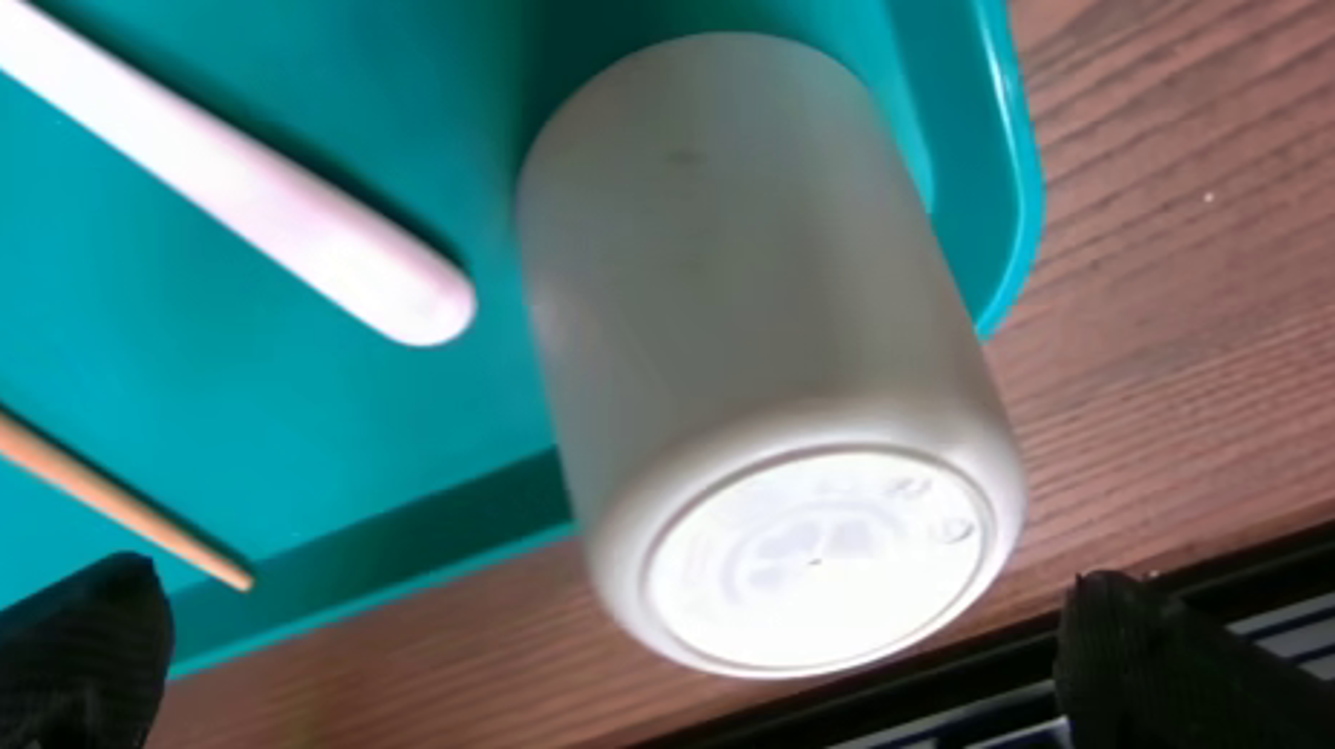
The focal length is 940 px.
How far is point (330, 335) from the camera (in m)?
0.198
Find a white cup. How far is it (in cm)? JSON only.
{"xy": [797, 473], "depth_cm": 10.7}
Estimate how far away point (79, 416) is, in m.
0.206
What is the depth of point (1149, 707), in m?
0.080
